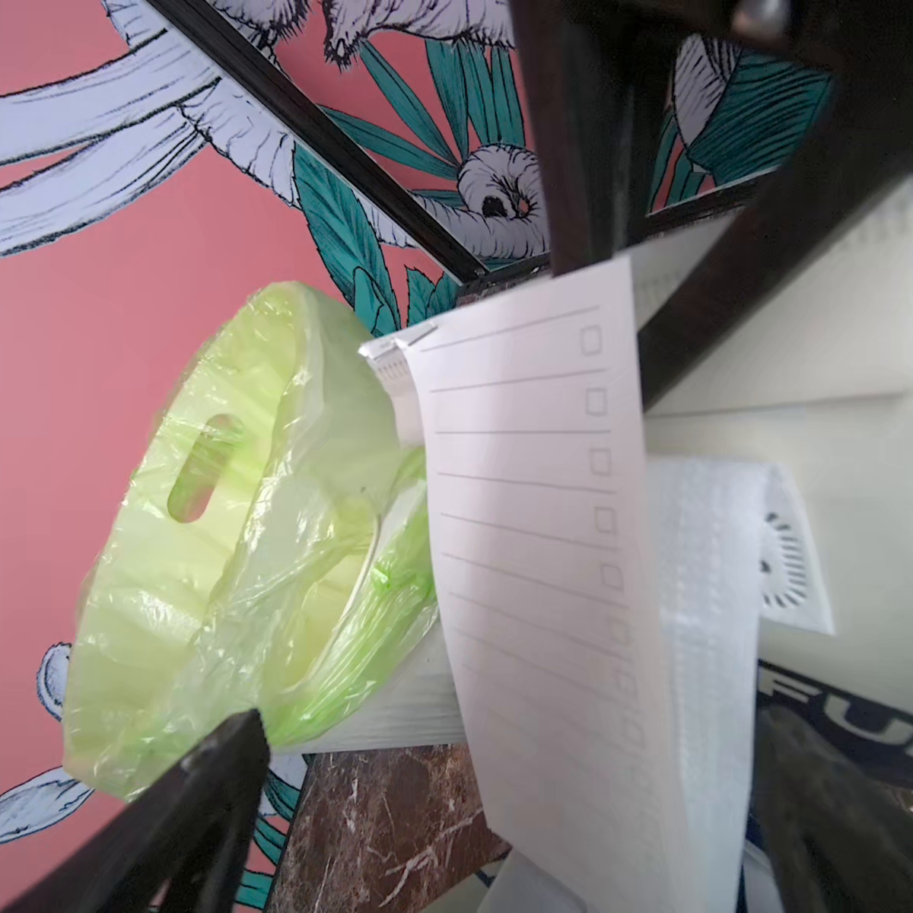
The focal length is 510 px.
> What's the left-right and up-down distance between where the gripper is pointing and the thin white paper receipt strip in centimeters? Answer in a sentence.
The in-plane displacement between the gripper axis and the thin white paper receipt strip amounts to 0.5 cm to the right and 5.5 cm up.
